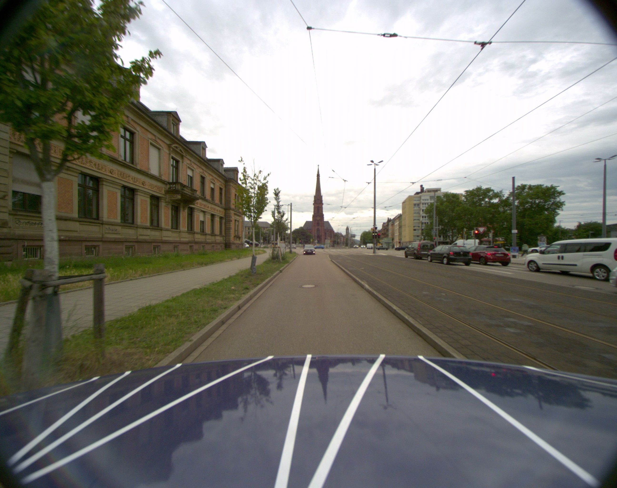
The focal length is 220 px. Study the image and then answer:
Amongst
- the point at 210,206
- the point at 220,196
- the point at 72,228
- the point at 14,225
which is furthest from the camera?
the point at 220,196

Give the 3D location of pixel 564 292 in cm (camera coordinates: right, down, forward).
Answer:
(804, 145, 686)

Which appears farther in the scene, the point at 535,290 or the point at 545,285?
the point at 545,285

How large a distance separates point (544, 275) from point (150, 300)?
17.6m

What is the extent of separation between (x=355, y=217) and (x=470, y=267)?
65.6ft

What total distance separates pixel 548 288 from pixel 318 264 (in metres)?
12.6

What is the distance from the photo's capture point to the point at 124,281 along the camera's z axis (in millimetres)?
7865

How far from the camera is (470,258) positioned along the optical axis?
1486cm

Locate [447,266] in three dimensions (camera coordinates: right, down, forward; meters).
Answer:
(9.70, 1.40, 15.25)

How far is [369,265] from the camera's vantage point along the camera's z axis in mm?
15959

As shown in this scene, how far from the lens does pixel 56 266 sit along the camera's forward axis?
905 centimetres

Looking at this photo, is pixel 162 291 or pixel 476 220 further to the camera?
pixel 476 220

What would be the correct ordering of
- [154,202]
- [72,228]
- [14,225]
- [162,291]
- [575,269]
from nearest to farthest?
[162,291] → [14,225] → [575,269] → [72,228] → [154,202]

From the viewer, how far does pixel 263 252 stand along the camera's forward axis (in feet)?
101

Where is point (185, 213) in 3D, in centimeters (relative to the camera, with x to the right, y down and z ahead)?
(-1257, -337, 2198)

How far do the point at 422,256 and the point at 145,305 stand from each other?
2077 cm

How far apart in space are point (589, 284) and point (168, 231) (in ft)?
86.4

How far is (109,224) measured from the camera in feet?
44.5

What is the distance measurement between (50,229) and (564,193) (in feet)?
294

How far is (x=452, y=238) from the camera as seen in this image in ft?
251

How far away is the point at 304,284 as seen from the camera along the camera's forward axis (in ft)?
29.4

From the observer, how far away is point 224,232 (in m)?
31.5

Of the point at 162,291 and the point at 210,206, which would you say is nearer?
the point at 162,291
